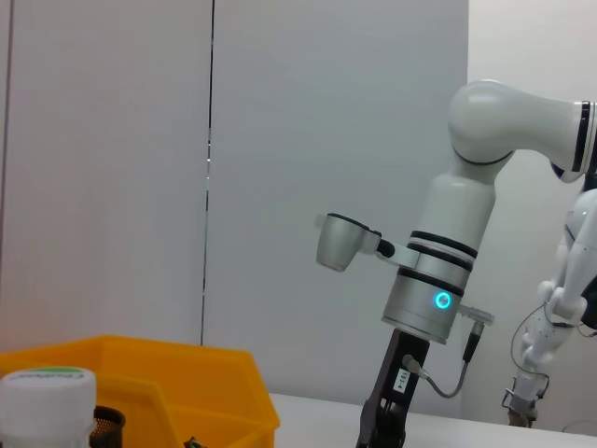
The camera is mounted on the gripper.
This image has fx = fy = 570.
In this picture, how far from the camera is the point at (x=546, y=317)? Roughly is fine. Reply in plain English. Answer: The point at (x=546, y=317) sits about 175 centimeters away.
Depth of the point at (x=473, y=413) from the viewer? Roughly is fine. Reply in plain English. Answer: Somewhere near 219 centimeters.
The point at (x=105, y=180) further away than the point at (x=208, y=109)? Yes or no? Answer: no
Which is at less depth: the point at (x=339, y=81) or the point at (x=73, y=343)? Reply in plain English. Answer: The nearer one is the point at (x=73, y=343).
